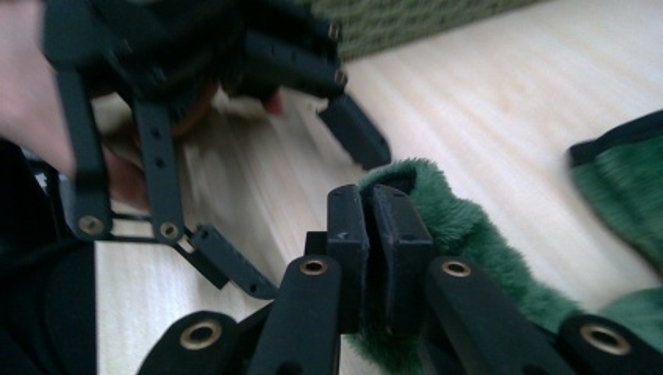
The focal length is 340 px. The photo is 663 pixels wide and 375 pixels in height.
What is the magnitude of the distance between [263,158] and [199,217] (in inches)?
1.89

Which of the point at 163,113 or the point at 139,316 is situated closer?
the point at 163,113

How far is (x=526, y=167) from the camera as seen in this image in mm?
177

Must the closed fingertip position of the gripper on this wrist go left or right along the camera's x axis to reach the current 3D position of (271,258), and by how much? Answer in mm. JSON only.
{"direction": "left", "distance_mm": 37}

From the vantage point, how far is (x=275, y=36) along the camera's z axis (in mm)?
155

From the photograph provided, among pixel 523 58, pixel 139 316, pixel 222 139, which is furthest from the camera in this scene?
pixel 523 58

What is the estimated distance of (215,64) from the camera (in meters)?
0.139

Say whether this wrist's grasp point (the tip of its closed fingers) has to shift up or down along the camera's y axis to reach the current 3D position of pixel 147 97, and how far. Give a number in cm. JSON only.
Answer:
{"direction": "up", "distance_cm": 3.8}

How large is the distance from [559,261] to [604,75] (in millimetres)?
143

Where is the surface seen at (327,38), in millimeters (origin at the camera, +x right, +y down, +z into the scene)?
(-2, -71, 162)

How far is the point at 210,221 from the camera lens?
174mm

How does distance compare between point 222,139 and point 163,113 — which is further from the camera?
point 222,139

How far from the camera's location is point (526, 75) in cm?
21.9

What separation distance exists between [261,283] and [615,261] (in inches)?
5.87

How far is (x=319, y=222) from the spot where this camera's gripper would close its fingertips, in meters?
0.058

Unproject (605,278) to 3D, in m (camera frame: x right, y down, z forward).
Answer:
(0.115, 0.038, 0.141)

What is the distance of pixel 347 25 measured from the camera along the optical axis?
0.217 metres

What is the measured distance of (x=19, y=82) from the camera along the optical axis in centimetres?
12.0

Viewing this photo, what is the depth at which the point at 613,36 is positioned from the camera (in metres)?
0.235

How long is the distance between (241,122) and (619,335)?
202mm

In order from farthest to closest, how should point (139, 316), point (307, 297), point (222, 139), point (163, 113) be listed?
1. point (222, 139)
2. point (139, 316)
3. point (163, 113)
4. point (307, 297)

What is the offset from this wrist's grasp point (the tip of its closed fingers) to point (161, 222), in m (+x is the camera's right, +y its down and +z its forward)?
(-0.066, 0.005, 0.003)

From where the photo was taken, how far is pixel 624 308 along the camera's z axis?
0.352ft

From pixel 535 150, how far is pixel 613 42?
125 mm

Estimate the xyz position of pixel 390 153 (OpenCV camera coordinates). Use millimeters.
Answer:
(30, -17, 171)

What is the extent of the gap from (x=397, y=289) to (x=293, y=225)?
9.8 centimetres
